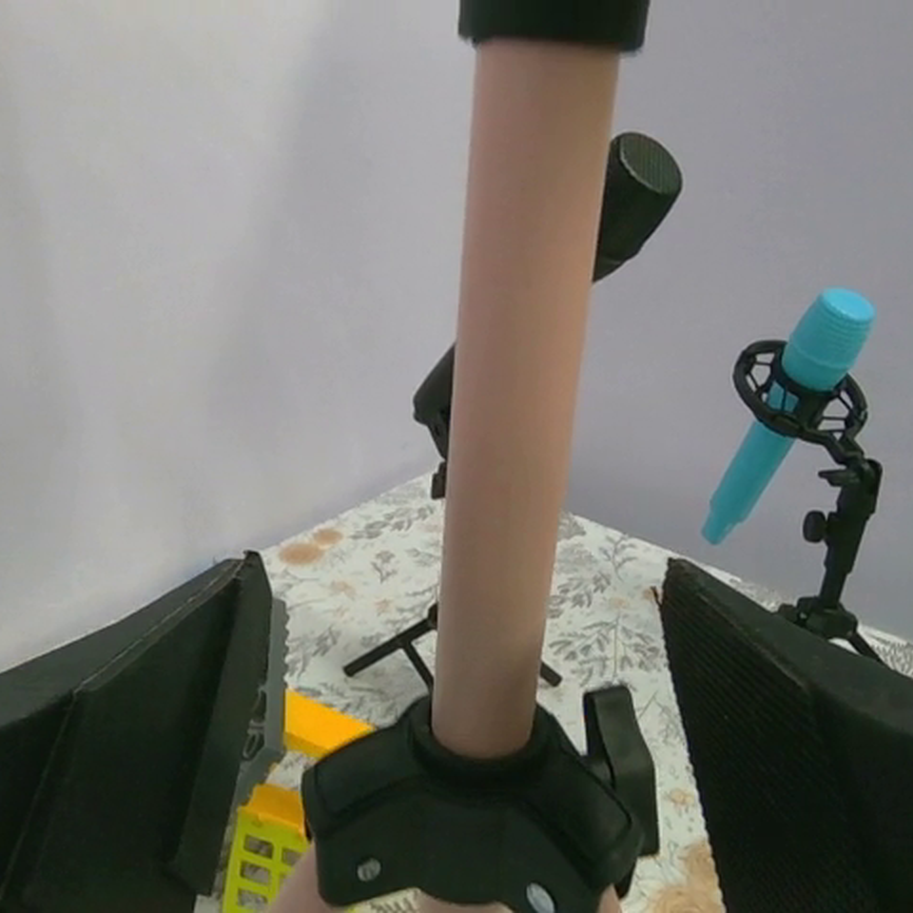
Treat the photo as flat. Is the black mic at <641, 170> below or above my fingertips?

In the photo, the black mic at <641, 170> is above the fingertips.

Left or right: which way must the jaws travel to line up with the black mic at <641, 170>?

Pretty sure it's right.

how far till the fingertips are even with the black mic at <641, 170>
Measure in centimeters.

That'd be 23 centimeters.

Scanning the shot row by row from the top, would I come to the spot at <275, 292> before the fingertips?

Yes.

